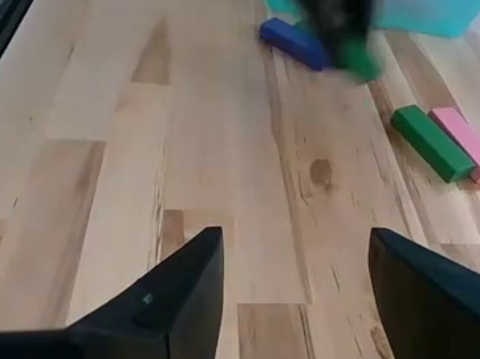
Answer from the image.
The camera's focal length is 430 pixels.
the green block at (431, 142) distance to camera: 34 cm.
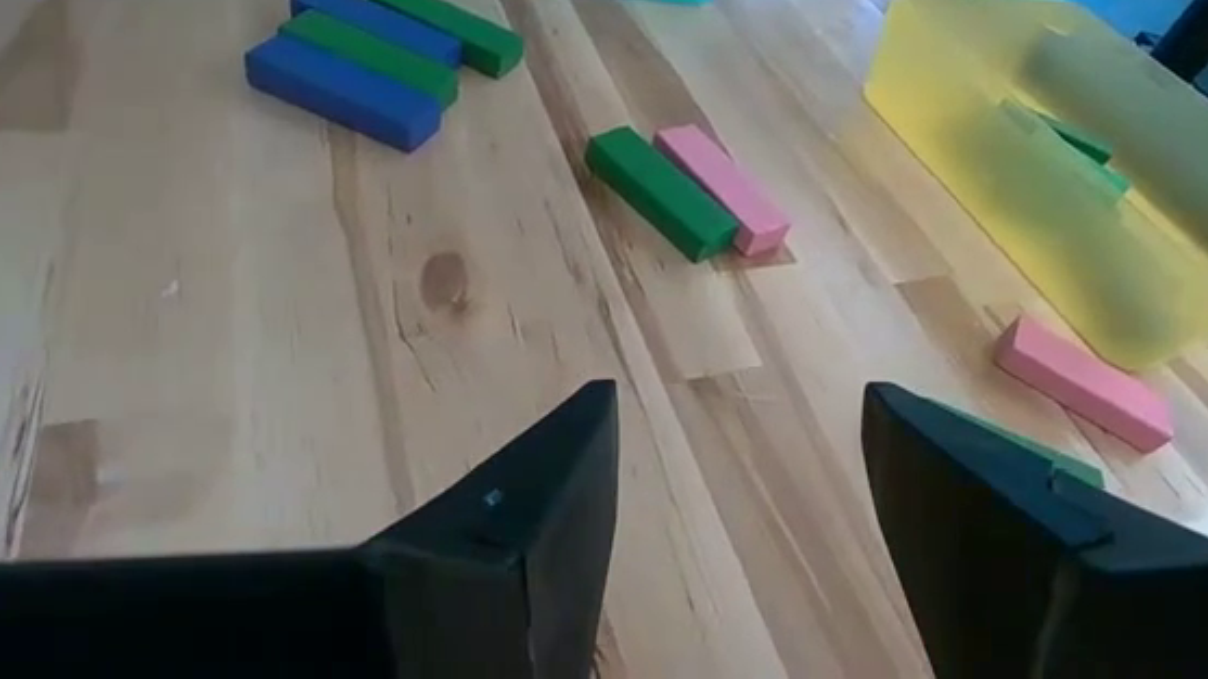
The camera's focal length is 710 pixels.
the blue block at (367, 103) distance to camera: 29 cm.
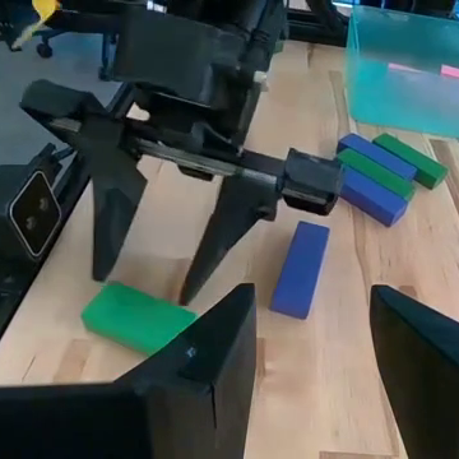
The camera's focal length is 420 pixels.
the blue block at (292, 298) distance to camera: 26 cm.
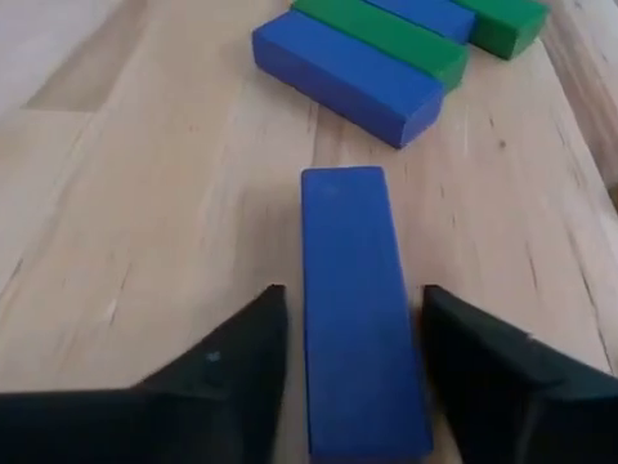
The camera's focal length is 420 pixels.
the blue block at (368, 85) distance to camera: 13 cm.
